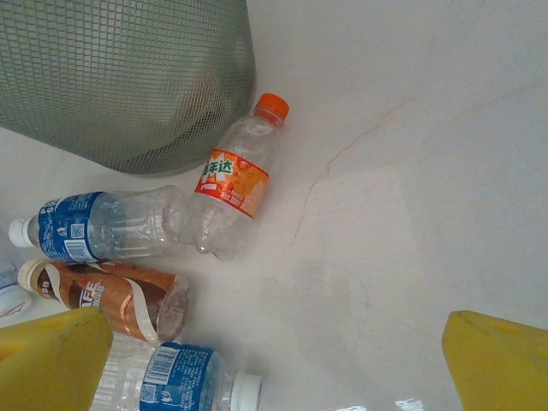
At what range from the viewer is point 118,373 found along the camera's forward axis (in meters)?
0.266

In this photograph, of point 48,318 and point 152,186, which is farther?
point 152,186

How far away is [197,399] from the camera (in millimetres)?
249

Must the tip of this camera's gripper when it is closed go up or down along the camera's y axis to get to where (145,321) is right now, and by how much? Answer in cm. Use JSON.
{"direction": "down", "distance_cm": 5.7}

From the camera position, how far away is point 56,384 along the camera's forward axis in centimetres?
7.2

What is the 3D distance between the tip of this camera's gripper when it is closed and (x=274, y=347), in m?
0.232

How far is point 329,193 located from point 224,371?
186mm

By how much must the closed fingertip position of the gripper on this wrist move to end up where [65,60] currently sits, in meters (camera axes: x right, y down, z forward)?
(-0.094, -0.098, 0.055)

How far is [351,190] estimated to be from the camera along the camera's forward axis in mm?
325

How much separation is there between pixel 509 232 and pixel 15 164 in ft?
1.670

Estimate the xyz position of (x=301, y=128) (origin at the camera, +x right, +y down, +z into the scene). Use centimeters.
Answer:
(3.0, -7.9, 34.2)

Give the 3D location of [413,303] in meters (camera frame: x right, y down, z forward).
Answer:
(0.127, 0.088, 0.300)

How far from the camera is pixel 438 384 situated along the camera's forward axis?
286mm

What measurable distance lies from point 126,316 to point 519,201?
358 mm

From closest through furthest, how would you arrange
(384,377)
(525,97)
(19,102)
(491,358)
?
(491,358) < (19,102) < (384,377) < (525,97)

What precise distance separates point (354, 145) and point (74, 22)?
255mm

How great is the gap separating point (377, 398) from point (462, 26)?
0.372 metres

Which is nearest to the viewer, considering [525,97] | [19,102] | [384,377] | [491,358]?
[491,358]

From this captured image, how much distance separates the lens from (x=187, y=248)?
0.332m

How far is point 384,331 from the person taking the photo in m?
0.298

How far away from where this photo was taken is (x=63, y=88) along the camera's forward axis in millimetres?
164

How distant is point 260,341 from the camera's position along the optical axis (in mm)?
308

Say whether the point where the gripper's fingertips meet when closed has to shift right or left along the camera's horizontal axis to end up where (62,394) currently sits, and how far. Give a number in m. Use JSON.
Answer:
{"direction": "left", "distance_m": 0.049}

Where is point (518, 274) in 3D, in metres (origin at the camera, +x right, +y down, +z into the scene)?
(0.218, 0.061, 0.296)

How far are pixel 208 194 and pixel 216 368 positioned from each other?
0.473 ft

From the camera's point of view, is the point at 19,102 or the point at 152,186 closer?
the point at 19,102

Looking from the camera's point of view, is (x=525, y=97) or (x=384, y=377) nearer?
(x=384, y=377)
